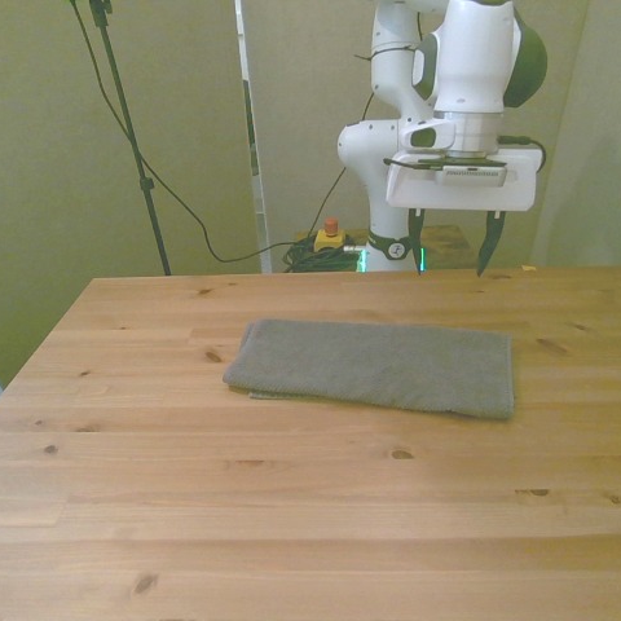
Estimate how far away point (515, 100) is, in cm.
70.4
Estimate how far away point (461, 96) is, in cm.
61.2
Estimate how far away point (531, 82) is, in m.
0.68
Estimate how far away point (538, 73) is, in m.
0.68
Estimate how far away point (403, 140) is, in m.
0.64
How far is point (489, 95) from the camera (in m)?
0.61
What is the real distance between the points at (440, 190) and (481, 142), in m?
0.08
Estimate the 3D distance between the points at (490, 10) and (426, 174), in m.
0.19
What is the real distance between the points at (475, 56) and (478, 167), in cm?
13.4
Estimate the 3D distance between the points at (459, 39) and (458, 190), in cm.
17.9
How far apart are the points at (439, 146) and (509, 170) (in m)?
0.10
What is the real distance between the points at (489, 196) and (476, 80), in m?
0.15
